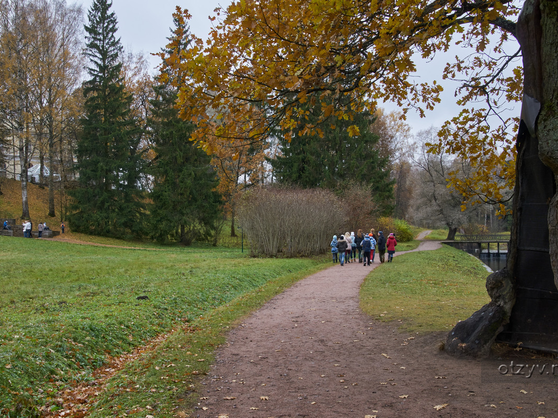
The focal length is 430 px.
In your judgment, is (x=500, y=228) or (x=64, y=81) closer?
(x=64, y=81)

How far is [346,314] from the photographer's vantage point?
29.9ft

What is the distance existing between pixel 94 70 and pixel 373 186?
90.4 ft

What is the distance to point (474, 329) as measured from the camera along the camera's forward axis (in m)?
5.65

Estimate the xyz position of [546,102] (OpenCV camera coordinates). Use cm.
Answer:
(278, -111, 454)

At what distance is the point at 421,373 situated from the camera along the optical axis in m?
5.21

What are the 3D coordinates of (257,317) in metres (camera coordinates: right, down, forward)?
(-0.47, 2.31, 9.18)

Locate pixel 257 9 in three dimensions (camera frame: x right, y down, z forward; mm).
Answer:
(-280, -2604, 5625)

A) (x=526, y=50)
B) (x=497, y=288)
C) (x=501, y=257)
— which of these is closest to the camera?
(x=526, y=50)

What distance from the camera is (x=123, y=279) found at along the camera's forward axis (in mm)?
12863

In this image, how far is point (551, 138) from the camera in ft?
14.2

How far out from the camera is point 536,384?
4.58 meters

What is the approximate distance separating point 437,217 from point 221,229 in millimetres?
27472

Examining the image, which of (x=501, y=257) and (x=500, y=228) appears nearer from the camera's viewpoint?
(x=501, y=257)

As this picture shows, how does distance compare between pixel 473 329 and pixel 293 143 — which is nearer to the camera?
pixel 473 329

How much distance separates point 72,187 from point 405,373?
4146 cm

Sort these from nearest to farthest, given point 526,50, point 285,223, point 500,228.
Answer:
point 526,50
point 285,223
point 500,228

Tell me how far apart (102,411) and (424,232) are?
217 ft

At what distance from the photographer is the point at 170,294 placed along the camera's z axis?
10489 mm

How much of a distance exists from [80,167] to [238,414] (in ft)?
122

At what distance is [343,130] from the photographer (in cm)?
3967

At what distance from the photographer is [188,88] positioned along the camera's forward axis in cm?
586

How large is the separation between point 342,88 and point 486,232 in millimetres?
57506
